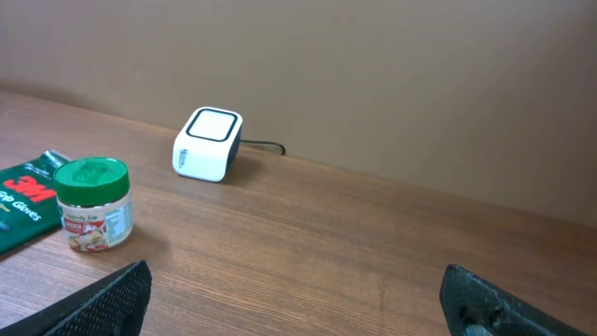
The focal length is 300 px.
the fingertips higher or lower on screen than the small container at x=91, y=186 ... lower
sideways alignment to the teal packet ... left 296 mm
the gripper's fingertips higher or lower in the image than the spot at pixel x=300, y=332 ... higher
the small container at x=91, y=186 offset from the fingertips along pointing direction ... 185 mm
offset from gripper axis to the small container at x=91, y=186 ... left 199 mm, then down 67 mm
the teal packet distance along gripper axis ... 206 mm
